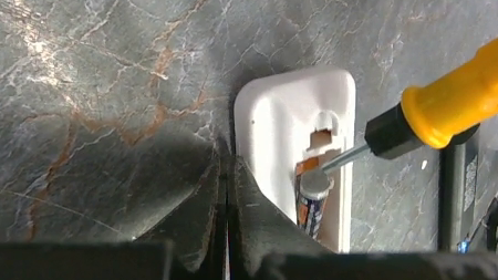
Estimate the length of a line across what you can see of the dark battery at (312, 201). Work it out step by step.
Real size ≈ 1.0 cm
Endpoints: (297, 197), (324, 205)
Apparent size = √((324 − 297)² + (205 − 197)²) = 28 px
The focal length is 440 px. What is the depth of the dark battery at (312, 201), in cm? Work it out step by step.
Distance from the camera = focal length × real size / apparent size = 440 × 1.0 / 28 = 15.7 cm
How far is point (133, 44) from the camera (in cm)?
12.1
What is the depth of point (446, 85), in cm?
11.1
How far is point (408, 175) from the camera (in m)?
0.268
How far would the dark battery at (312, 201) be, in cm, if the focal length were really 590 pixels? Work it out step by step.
Distance from the camera = focal length × real size / apparent size = 590 × 1.0 / 28 = 21.1 cm
